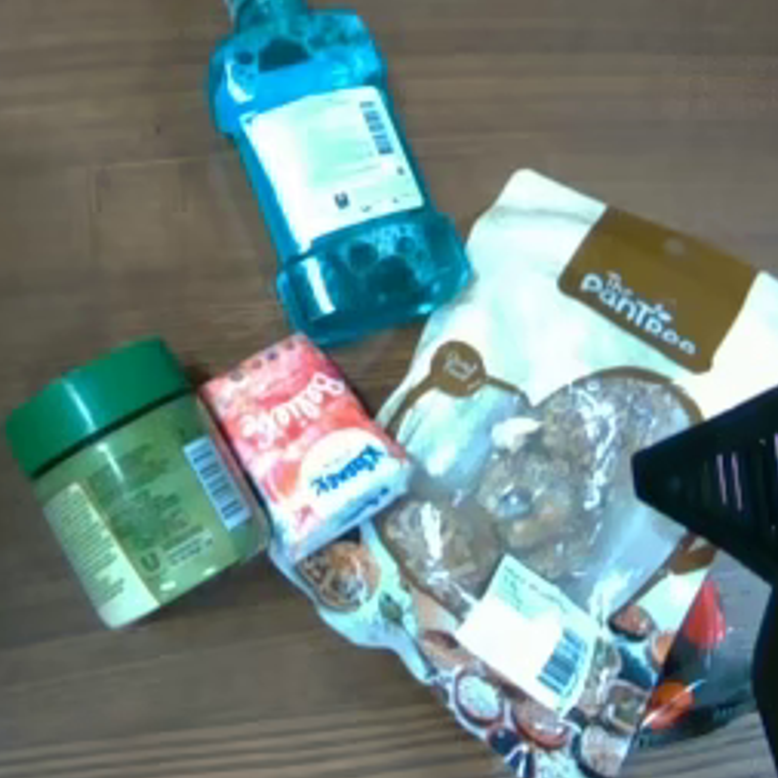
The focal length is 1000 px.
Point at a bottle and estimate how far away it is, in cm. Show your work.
Pixel: (364, 241)
Edge pixels: (245, 161), (389, 107)
Apparent size = sqrt((389 - 245)**2 + (161 - 107)**2) = 154 px
Actual size ~ 6.5 cm
Distance from the camera = focal length * actual size / apparent size = 1000 * 6.5 / 154 = 42.2 cm
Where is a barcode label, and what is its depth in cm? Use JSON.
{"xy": [201, 447], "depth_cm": 33.8}
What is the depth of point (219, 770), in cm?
36.7
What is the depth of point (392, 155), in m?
0.415
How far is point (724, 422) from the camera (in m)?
0.272
